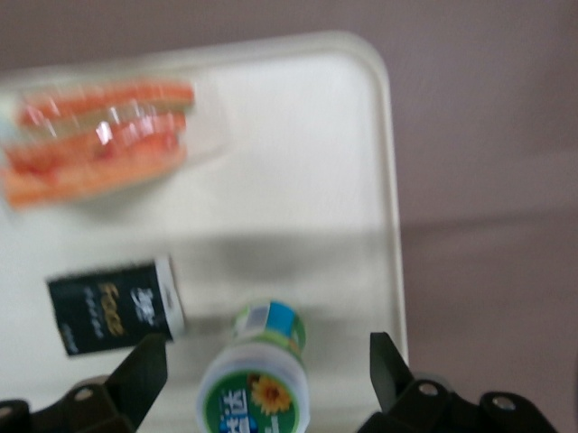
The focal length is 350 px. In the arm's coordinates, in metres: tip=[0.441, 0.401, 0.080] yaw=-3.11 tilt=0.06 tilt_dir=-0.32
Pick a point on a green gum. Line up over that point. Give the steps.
Green gum: at (256, 395)
Spot straight below the gripper: (285, 281)
Error right in the image ≈ -0.008 m
Error up in the image ≈ -0.027 m
Image right, in the arm's axes = (cos(yaw), sin(yaw)) = (cos(-3.11), sin(-3.11)) = (-1.000, -0.032)
Image up, in the arm's axes = (-sin(yaw), cos(yaw)) = (0.032, -1.000)
Move = error right · image right + error up · image up = -0.008 · (-1.000, -0.032) + (-0.027) · (0.032, -1.000) = (0.007, 0.027) m
Target = tip + move = (0.441, 0.401) + (0.007, 0.027) = (0.448, 0.428) m
Length of the move = √(0.007² + 0.027²) = 0.028 m
Already lined up (within 0.02 m)? 0.028 ≥ 0.02, so no
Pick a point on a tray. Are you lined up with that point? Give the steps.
Tray: at (342, 163)
Spot straight below the gripper: (285, 281)
Error right in the image ≈ 0.039 m
Error up in the image ≈ 0.079 m
Image right, in the arm's axes = (cos(yaw), sin(yaw)) = (cos(-3.11), sin(-3.11)) = (-1.000, -0.032)
Image up, in the arm's axes = (-sin(yaw), cos(yaw)) = (0.032, -1.000)
Move = error right · image right + error up · image up = 0.039 · (-1.000, -0.032) + 0.079 · (0.032, -1.000) = (-0.036, -0.080) m
Target = tip + move = (0.441, 0.401) + (-0.036, -0.080) = (0.405, 0.321) m
Length of the move = √((-0.036)² + (-0.080)²) = 0.088 m
Lined up (within 0.02 m)? 0.088 ≥ 0.02, so no
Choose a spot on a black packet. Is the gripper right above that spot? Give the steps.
Black packet: at (113, 304)
Spot straight below the gripper: (285, 281)
Error right in the image ≈ -0.105 m
Error up in the image ≈ -0.006 m
Image right, in the arm's axes = (cos(yaw), sin(yaw)) = (cos(-3.11), sin(-3.11)) = (-1.000, -0.032)
Image up, in the arm's axes = (-sin(yaw), cos(yaw)) = (0.032, -1.000)
Move = error right · image right + error up · image up = -0.105 · (-1.000, -0.032) + (-0.006) · (0.032, -1.000) = (0.105, 0.009) m
Target = tip + move = (0.441, 0.401) + (0.105, 0.009) = (0.546, 0.410) m
Length of the move = √(0.105² + 0.009²) = 0.105 m
Lined up (within 0.02 m)? 0.105 ≥ 0.02, so no
